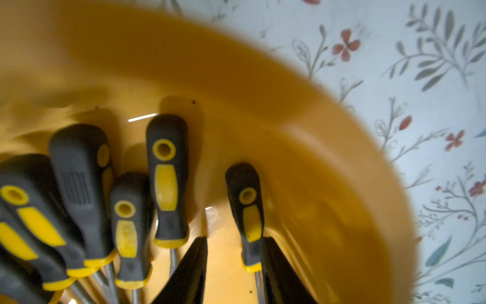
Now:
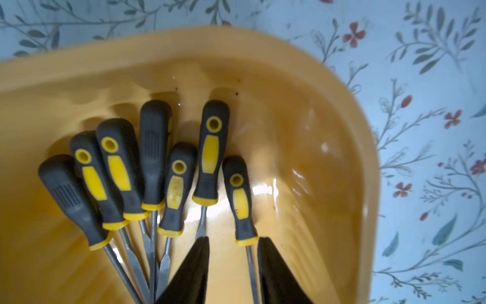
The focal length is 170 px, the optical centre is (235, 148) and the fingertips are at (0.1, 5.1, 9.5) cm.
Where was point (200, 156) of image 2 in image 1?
[153, 191]
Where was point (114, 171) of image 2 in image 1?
[33, 225]
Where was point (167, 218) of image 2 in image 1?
[124, 268]
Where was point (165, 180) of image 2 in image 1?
[110, 225]
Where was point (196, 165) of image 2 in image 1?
[151, 200]
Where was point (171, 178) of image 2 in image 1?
[117, 223]
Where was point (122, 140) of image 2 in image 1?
[33, 186]
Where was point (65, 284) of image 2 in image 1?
out of view
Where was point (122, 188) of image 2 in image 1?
[53, 243]
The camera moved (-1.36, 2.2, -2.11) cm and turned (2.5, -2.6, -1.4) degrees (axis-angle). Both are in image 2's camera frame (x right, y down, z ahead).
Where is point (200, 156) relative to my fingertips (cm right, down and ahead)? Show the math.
In image 1: (153, 191)
Lens distortion: small
Corrected for the turn = (153, 191) rotated by (-2.5, 2.6, 1.4) degrees = (160, 196)
Shift in x = 160 − 200 = -40 px
Pixels from centre = 160 − 235 = -75 px
Depth = (focal length × move right − pixels from centre × move ahead) ÷ shift = (170 × (-1.36) − (-75) × (-2.11)) ÷ (-40) = (-231.2 − 158.25) ÷ (-40) = -389.45 ÷ (-40) = 9.7 cm
Right of the camera = (x − centre x) × depth ÷ focal length = (200 − 235) × 9.7 ÷ 170 = -2.0 cm
Down from the camera = (y − centre y) × depth ÷ focal length = (156 − 148) × 9.7 ÷ 170 = 0.5 cm
From the fingertips = (right, down, depth) − fingertips = (-2.0, 0.5, 9.7) − (0.1, 5.1, 9.5) = (-2.1, -4.6, 0.2) cm
Is that point where the fingertips would close? no
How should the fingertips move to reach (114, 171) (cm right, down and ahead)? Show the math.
In image 1: (33, 225)
Lens distortion: small
Corrected for the turn = (33, 225) rotated by (-2.5, 2.6, 1.4) degrees = (45, 225)
Shift in x = 45 − 114 = -69 px
Pixels from centre = 45 − 235 = -190 px
Depth = (focal length × move right − pixels from centre × move ahead) ÷ shift = (170 × (-1.36) − (-190) × (-2.11)) ÷ (-69) = (-231.2 − 400.9) ÷ (-69) = -632.1 ÷ (-69) = 9.2 cm
Right of the camera = (x − centre x) × depth ÷ focal length = (114 − 235) × 9.2 ÷ 170 = -6.5 cm
Down from the camera = (y − centre y) × depth ÷ focal length = (171 − 148) × 9.2 ÷ 170 = 1.2 cm
From the fingertips = (right, down, depth) − fingertips = (-6.5, 1.2, 9.2) − (0.1, 5.1, 9.5) = (-6.6, -3.9, -0.3) cm
Is that point where the fingertips would close? no
